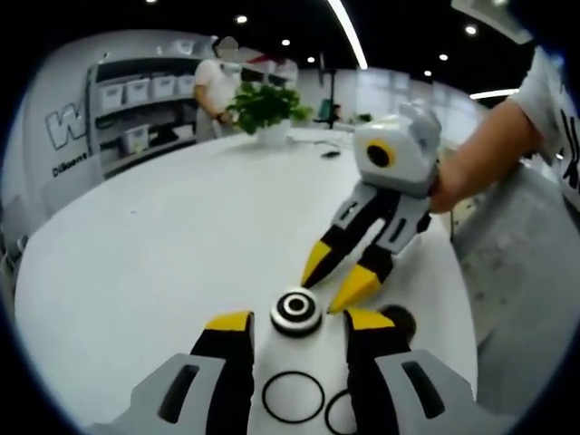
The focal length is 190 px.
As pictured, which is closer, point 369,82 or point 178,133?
point 178,133

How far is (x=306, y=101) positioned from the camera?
4645 millimetres

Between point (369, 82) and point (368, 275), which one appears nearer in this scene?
point (368, 275)

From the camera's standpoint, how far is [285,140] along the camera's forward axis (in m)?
0.815

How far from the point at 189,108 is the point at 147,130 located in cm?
98.9

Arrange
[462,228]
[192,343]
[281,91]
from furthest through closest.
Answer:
[281,91], [462,228], [192,343]

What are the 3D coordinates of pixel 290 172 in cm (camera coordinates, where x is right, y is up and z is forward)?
(-1.7, 13.1, 48.7)

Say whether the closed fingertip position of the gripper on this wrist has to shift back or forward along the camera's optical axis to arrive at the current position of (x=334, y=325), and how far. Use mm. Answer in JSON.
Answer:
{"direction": "forward", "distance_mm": 31}

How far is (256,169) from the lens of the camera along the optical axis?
1.654 ft

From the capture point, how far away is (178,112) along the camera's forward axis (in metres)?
2.045

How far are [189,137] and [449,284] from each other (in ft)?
8.678

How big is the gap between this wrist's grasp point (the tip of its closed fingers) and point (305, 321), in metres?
0.024

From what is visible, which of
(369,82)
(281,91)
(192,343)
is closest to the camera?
(192,343)

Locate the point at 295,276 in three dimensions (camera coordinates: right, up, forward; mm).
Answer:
(-1, -56, 195)

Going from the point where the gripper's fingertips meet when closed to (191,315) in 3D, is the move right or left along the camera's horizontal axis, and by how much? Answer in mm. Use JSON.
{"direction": "left", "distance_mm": 100}

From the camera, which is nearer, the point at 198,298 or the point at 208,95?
the point at 198,298

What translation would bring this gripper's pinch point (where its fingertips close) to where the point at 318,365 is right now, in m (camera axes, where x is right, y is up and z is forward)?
(0.012, -0.048, 0.000)

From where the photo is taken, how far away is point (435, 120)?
0.116 metres

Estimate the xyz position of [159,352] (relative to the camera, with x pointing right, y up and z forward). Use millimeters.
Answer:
(-117, -109, 104)

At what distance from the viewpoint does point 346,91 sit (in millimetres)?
4303

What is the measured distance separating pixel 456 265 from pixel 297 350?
24.2cm

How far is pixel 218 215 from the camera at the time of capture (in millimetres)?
296

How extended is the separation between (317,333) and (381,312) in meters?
0.056

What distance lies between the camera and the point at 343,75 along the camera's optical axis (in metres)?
4.137

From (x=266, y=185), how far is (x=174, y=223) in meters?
0.210

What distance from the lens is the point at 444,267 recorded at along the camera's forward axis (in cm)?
20.0

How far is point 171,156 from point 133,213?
0.638 meters
